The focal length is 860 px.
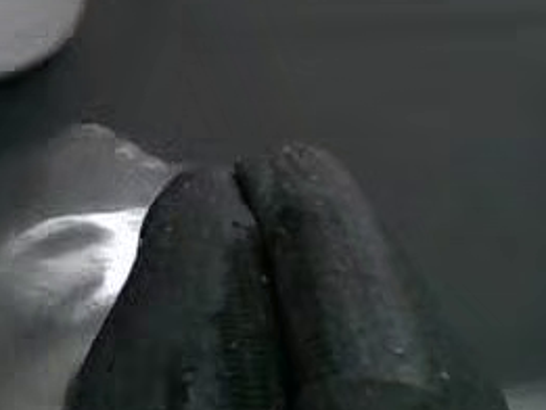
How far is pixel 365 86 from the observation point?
0.265 metres

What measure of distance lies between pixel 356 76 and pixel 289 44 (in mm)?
23

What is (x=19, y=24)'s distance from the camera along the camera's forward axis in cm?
21.1

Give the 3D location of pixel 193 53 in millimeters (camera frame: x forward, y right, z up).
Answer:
(243, -23, 44)

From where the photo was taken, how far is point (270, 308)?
71 millimetres

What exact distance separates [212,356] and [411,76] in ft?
0.726

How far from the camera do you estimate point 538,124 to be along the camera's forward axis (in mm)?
279

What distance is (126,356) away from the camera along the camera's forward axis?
2.62 inches

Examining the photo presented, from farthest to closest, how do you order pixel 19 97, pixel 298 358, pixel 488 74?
pixel 488 74 > pixel 19 97 > pixel 298 358

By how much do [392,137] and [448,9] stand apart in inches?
2.96

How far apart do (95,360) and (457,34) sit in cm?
25.0

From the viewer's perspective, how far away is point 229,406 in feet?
0.206

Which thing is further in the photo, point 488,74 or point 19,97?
point 488,74

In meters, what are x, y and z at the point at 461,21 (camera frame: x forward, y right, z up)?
(0.301, 0.066, 0.065)

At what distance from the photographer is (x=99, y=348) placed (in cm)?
7.1

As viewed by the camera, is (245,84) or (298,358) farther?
(245,84)

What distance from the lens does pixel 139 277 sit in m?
0.075
